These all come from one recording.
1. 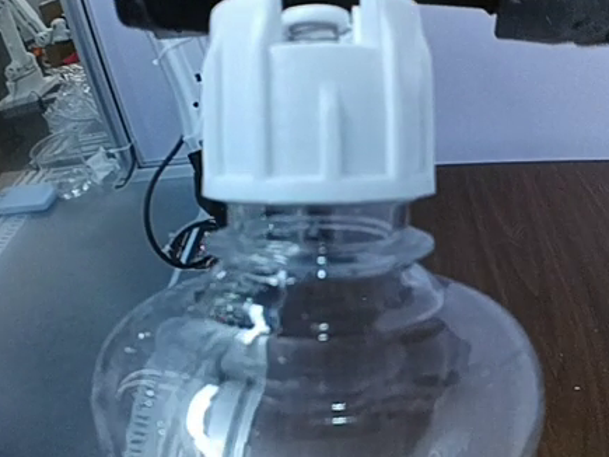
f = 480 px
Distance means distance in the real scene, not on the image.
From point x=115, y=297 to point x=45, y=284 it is 12 cm.
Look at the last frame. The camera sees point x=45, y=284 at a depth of 56 cm.
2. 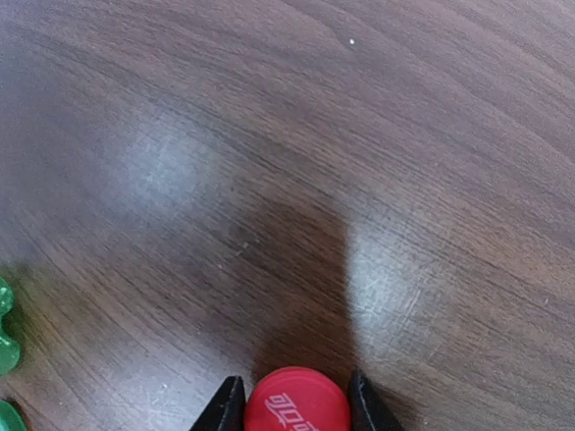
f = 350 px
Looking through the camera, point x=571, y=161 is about 10 cm away.
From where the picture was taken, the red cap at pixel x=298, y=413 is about 8 cm away.
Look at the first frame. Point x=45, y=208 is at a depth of 71 cm.
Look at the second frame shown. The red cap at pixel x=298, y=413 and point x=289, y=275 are 4 cm apart.
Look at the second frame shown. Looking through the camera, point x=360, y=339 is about 10 cm away.
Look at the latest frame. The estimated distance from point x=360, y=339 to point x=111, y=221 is 10 cm.
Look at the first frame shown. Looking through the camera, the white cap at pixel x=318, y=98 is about 6 cm away.
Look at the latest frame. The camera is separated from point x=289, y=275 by 11 cm.
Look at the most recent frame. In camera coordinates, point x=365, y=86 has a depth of 12 cm.
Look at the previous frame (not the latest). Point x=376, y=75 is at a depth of 6 cm.
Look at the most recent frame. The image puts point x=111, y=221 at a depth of 12 cm.
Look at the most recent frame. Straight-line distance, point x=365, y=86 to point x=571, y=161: 9 cm.
